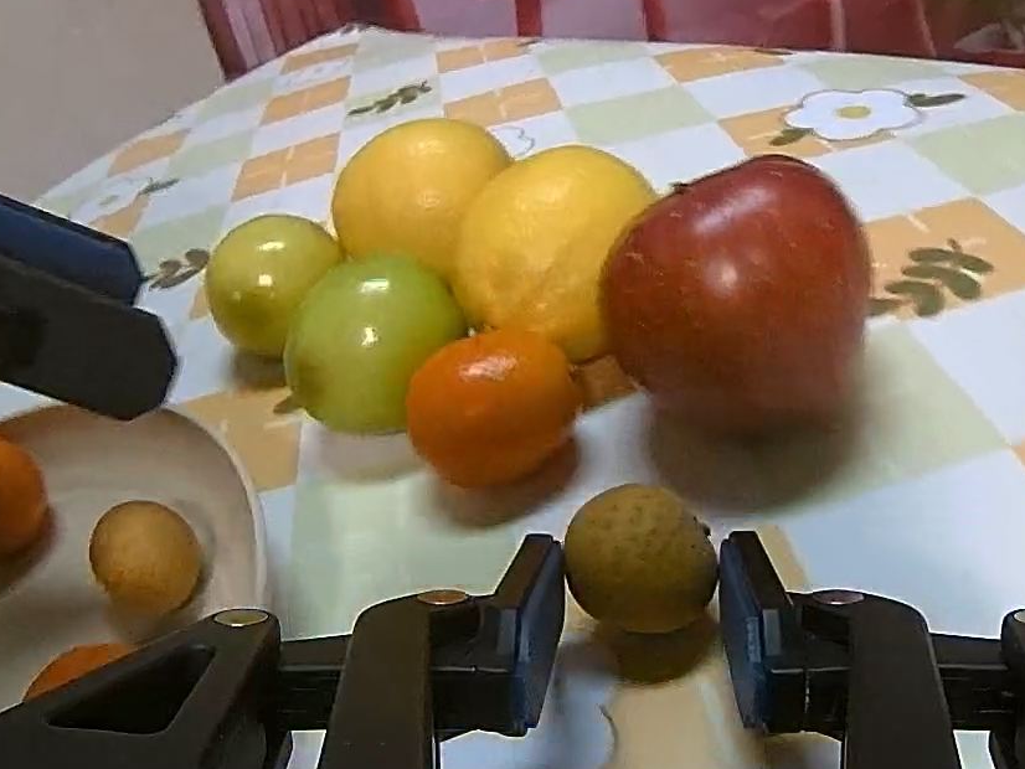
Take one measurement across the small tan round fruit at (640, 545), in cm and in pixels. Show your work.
Physical size ≈ 2.5 cm
Edges: (640, 485), (640, 633)
Apparent size = 633 - 485 = 148 px
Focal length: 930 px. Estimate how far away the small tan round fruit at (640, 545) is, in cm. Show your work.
Distance from the camera = focal length · physical size / apparent size = 930 · 2.5 / 148 = 15.7 cm
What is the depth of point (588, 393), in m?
0.240
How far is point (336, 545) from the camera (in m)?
0.211
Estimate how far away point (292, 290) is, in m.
0.264
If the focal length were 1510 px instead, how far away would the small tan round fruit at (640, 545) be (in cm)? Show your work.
Distance from the camera = focal length · physical size / apparent size = 1510 · 2.5 / 148 = 25.5 cm
